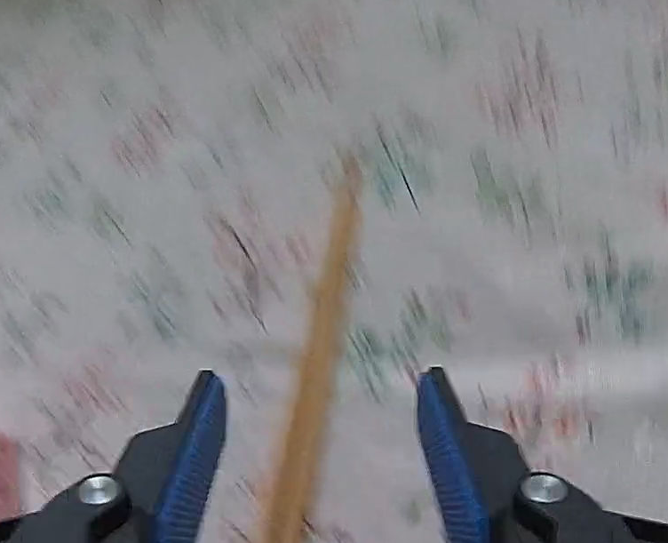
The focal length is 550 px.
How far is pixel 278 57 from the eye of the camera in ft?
0.92

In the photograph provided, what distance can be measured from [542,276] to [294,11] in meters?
0.20

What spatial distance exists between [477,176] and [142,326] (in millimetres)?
168

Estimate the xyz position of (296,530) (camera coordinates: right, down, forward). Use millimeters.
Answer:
(-14, 101, 196)

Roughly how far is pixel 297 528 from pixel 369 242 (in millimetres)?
121

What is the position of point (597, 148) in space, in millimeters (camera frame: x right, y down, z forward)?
(114, -52, 214)

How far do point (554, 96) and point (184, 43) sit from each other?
8.54 inches

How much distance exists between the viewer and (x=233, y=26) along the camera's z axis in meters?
0.30

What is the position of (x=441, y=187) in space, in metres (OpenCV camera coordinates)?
(0.046, -0.036, 0.230)

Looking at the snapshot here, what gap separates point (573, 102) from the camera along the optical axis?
0.734ft

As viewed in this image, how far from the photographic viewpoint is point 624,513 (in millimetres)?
165

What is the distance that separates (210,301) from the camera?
0.800ft

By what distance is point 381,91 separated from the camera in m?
0.25

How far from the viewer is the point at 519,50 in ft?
0.79

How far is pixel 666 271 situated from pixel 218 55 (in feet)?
0.84

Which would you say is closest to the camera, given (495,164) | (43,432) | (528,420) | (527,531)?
(527,531)

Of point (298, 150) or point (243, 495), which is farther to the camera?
point (298, 150)

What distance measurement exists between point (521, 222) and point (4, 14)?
47.7cm

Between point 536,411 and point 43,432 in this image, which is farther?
point 43,432

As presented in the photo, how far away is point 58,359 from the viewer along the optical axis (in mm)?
258

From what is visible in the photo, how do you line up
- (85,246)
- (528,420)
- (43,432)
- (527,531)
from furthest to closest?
(85,246) → (43,432) → (528,420) → (527,531)

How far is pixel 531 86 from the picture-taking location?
23.2 cm
